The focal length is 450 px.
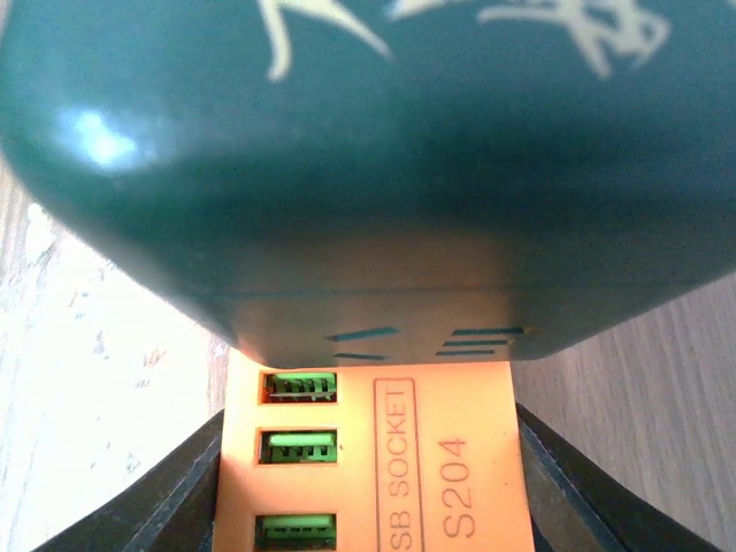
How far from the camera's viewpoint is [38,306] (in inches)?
4.77

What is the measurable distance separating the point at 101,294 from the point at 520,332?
11.1 cm

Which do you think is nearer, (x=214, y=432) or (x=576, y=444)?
(x=214, y=432)

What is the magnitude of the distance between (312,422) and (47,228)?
10.3 cm

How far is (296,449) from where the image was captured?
0.08 m

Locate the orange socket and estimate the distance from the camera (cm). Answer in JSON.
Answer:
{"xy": [368, 460], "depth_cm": 7.8}

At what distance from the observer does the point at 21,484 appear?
0.359ft

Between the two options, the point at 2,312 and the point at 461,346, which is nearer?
the point at 461,346

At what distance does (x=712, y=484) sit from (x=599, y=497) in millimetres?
75

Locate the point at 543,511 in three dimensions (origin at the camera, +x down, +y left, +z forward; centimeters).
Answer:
(3.8, -2.8, 7.3)

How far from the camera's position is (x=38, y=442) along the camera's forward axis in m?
0.11

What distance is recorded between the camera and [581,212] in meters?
0.04

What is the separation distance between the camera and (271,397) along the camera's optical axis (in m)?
0.08

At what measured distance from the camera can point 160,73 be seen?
0.03 metres

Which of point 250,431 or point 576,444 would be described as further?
point 576,444

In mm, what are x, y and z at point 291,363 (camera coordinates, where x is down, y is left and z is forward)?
(15, 14, 79)

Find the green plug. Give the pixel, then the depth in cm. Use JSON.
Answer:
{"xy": [368, 161], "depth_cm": 3.4}

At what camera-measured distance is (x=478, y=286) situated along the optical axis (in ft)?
0.16

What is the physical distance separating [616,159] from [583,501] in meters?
0.05
